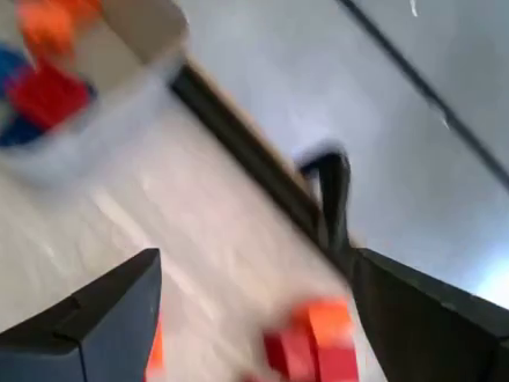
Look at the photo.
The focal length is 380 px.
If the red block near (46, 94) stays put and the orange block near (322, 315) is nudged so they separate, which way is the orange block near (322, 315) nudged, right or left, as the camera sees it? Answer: Right
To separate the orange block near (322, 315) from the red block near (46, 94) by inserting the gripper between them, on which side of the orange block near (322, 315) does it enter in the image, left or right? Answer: Left
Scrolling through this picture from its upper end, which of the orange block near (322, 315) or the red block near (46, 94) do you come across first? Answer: The red block
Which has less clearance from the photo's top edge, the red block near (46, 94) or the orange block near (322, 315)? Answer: The red block
